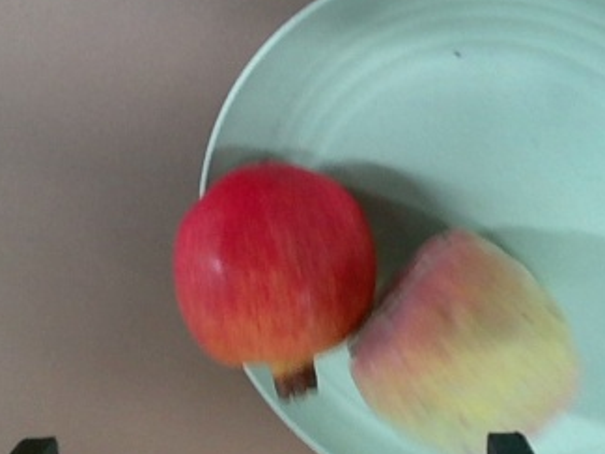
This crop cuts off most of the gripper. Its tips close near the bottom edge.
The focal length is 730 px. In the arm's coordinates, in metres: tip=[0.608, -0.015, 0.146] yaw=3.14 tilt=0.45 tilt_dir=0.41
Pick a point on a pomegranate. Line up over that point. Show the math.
Pomegranate: at (275, 266)
Spot straight below the gripper: (380, 309)
Gap right in the picture ≈ -0.037 m
Gap up in the picture ≈ 0.010 m
Picture right, in the arm's axes = (cos(yaw), sin(yaw)) = (cos(3.14), sin(3.14)) = (-1.000, 0.002)
Picture up, in the arm's axes = (-sin(yaw), cos(yaw)) = (-0.002, -1.000)
Move = gap right * picture right + gap up * picture up = -0.037 * (-1.000, 0.002) + 0.010 * (-0.002, -1.000) = (0.037, -0.010) m
Target = tip + move = (0.608, -0.015) + (0.037, -0.010) = (0.645, -0.025) m
Distance to move = sqrt(0.037^2 + (-0.010)^2) = 0.038 m
Lined up before the move (within 0.02 m)? 0.038 >= 0.02, so no
